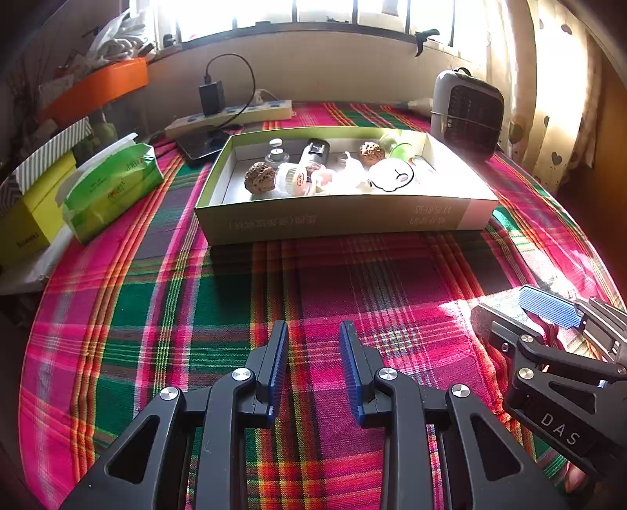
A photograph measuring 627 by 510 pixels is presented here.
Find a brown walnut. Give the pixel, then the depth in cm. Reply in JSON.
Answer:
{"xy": [260, 177], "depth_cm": 18.4}

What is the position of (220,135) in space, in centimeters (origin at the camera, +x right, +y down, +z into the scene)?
(-13.9, -19.7, 30.6)

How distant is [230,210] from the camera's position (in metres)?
0.143

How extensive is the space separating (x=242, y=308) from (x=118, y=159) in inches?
9.57

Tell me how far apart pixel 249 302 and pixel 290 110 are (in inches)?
14.53

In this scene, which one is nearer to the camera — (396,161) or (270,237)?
(270,237)

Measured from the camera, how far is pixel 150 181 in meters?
0.218

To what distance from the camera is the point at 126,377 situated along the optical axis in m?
0.102

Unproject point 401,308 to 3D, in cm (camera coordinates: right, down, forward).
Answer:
(5.2, 2.4, 13.5)

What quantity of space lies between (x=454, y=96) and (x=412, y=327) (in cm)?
30.5

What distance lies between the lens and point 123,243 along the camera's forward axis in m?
0.175

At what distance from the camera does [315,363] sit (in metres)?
0.115

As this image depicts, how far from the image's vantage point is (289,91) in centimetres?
45.7

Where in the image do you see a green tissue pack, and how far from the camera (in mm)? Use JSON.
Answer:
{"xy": [112, 184], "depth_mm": 186}

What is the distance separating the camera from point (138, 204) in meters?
0.214

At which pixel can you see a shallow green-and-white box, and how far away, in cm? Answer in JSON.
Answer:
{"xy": [337, 220], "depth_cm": 15.9}

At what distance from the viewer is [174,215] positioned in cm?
19.7

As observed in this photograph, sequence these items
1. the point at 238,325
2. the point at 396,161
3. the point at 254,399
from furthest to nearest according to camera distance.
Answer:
the point at 396,161
the point at 238,325
the point at 254,399

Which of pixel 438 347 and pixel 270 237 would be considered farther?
pixel 270 237

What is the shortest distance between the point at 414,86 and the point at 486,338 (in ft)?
2.053
